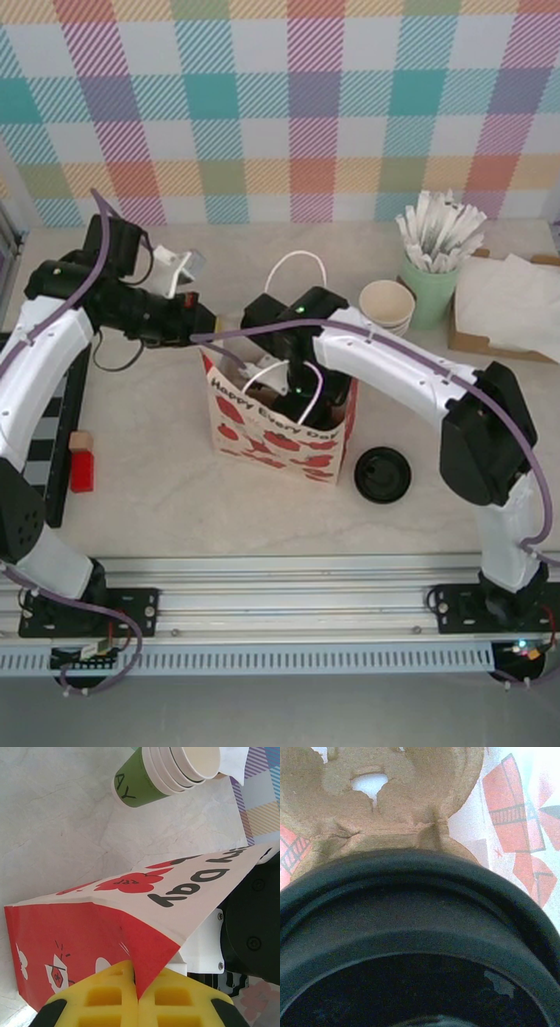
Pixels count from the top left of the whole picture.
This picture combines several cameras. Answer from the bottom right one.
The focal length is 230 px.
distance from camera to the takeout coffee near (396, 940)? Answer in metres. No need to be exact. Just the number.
0.07
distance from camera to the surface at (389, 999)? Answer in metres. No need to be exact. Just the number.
0.07
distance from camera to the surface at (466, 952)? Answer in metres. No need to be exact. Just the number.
0.07
